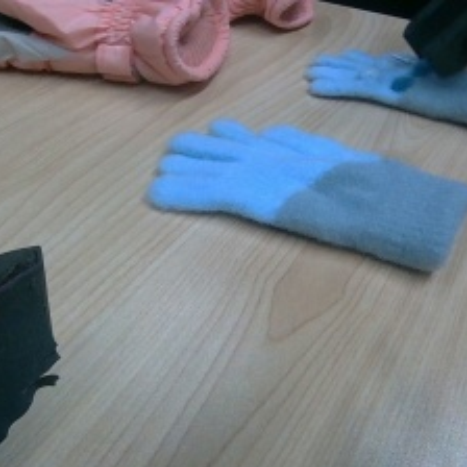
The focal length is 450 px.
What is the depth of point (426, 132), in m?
0.252
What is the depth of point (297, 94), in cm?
28.0
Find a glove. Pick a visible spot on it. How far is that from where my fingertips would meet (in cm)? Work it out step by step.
Where the fingertips would meet: pixel (270, 276), depth: about 11.2 cm
Glove: pixel (282, 178), depth: about 18.8 cm
Forward = object depth - fingertip depth = 18.8 - 11.2 = 7.6 cm
Right of the fingertips: about 1.2 cm
Down from the fingertips: about -3.6 cm
Distance = sqrt(forward^2 + right^2 + down^2) = sqrt(7.6^2 + 1.2^2 + (-3.6)^2) = 8.5 cm
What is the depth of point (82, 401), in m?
0.128
